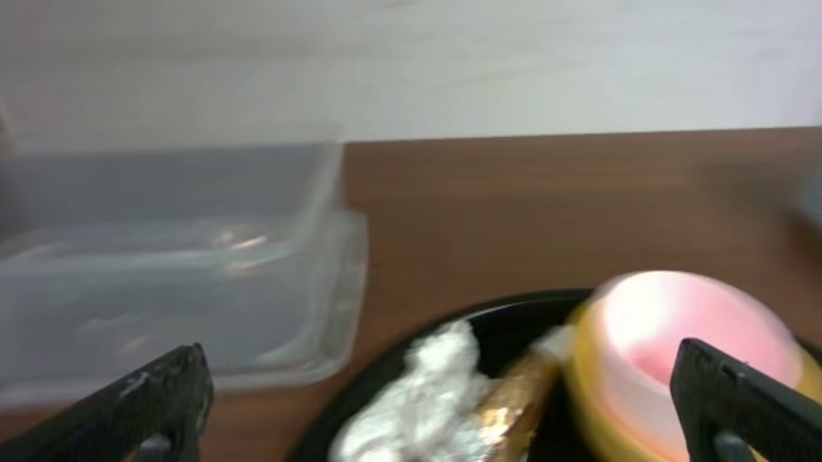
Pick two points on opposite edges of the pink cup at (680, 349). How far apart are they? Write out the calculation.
Real span: about 8.4 cm
Edges: (605, 400), (754, 300)
Span in pixels = sqrt((754 - 605)^2 + (400 - 300)^2) = 179 px
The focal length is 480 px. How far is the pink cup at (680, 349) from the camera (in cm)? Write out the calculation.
Depth = focal length * real span / span in pixels = 480 * 8.4 / 179 = 22.5 cm
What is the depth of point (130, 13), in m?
0.54
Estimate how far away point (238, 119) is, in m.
0.61
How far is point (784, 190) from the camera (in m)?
0.49
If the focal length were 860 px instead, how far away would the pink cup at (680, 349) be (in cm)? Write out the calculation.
Depth = focal length * real span / span in pixels = 860 * 8.4 / 179 = 40.4 cm
